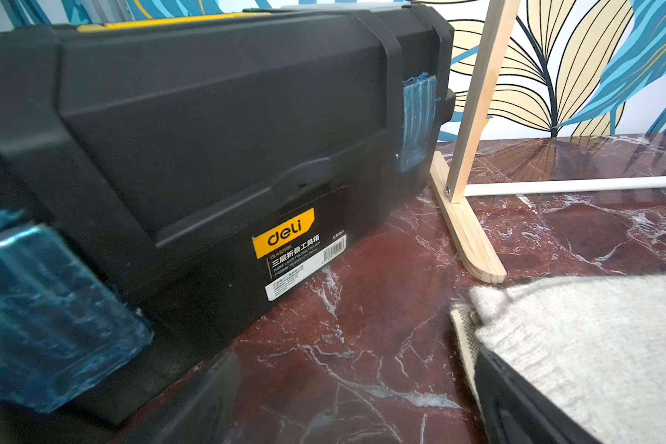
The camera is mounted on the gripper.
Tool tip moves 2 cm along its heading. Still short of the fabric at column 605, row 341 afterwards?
Yep
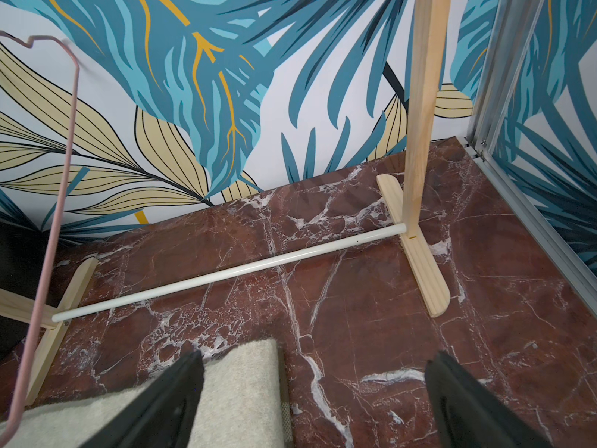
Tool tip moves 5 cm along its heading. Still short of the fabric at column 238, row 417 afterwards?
Yep
